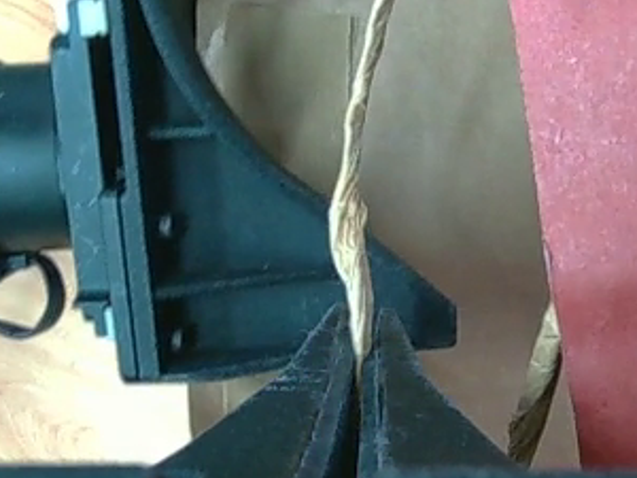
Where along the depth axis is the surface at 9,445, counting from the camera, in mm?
Looks like 394 millimeters.
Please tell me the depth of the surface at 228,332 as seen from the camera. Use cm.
The surface at 228,332 sits about 21.8 centimeters away.
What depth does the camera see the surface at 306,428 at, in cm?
About 9.0 centimeters.
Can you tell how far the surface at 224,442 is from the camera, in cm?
8.6 centimeters or so.
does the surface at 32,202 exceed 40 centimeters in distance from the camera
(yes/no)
No
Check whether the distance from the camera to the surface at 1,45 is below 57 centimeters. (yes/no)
Yes
